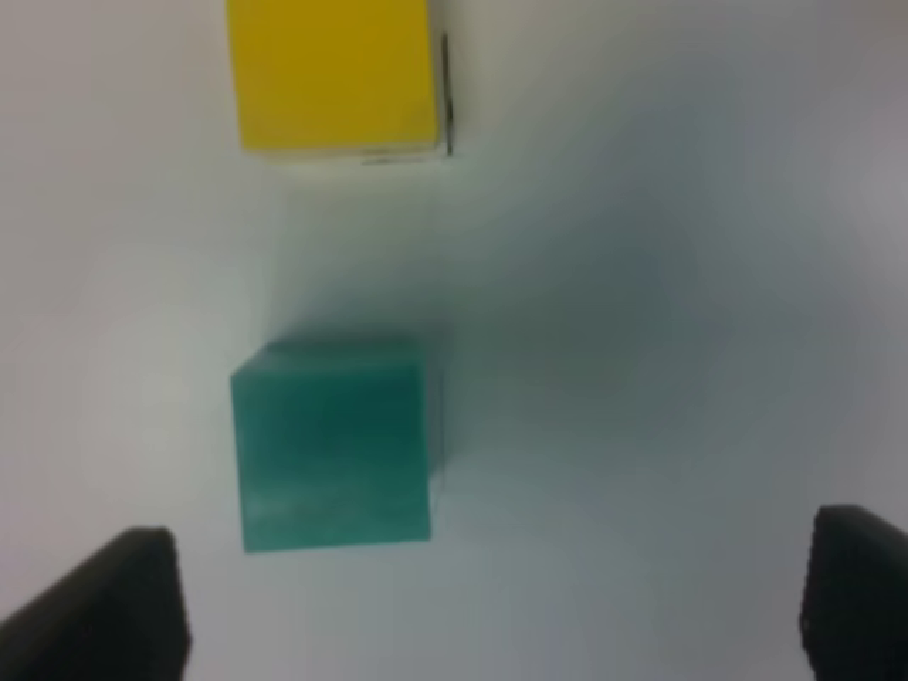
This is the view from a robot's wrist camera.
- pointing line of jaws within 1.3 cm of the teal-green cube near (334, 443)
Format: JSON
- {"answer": false}
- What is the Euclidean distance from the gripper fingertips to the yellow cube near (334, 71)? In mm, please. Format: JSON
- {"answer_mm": 108}
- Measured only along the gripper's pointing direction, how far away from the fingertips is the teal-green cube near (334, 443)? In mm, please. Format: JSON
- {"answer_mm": 65}
